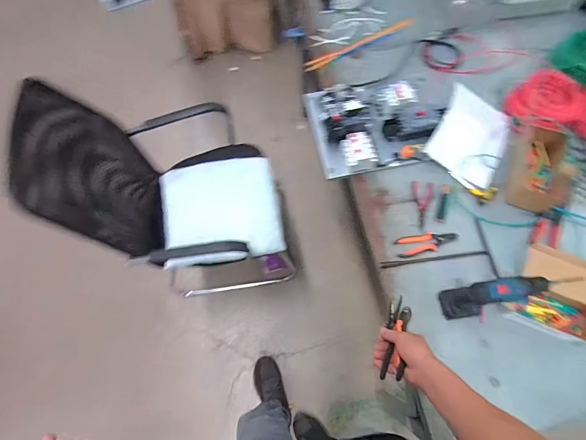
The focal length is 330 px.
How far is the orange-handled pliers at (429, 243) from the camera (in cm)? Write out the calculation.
Edge pixels: (399, 253), (457, 239)
True span across the line of sight ≈ 16.4 cm
Span in pixels = √((457 - 399)² + (253 - 239)²) = 60 px
Distance from the camera = focal length × true span / span in pixels = 330 × 16.4 / 60 = 90.2 cm
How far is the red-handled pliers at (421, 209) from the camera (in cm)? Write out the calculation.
Edge pixels: (418, 182), (418, 227)
True span across the line of sight ≈ 12.9 cm
Span in pixels = 227 - 182 = 45 px
Distance from the camera = focal length × true span / span in pixels = 330 × 12.9 / 45 = 94.6 cm
